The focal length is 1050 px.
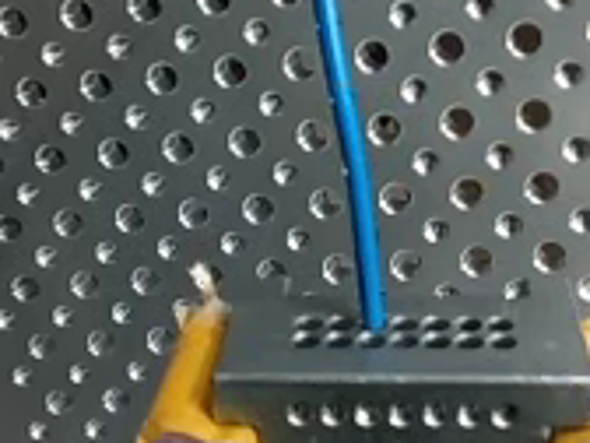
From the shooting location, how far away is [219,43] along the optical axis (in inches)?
11.21

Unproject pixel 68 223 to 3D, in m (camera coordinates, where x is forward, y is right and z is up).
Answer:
(0.323, -0.067, 0.000)

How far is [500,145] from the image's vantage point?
0.909ft

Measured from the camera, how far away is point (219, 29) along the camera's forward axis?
0.283 meters

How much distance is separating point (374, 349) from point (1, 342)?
25.0cm

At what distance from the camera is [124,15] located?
11.39 inches

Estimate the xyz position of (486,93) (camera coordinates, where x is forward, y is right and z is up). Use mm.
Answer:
(270, 50, 33)

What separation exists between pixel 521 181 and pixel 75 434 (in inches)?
6.66

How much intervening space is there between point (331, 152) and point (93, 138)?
70 mm

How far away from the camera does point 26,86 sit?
0.308 meters

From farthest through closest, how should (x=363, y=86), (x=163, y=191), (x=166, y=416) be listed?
(x=163, y=191) → (x=363, y=86) → (x=166, y=416)

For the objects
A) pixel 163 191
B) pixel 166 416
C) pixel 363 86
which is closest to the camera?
pixel 166 416

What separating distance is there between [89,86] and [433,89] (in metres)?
0.098

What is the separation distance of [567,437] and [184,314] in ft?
0.714

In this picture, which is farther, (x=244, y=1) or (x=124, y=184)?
(x=124, y=184)

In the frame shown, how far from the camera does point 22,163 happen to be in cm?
31.6

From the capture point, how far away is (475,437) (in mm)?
114

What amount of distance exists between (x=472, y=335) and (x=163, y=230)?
0.665 ft

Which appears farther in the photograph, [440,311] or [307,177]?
[307,177]

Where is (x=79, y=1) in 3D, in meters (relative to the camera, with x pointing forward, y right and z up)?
(0.294, -0.059, 0.060)

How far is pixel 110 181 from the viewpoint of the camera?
1.018 feet

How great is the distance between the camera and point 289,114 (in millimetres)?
286

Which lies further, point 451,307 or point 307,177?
point 307,177
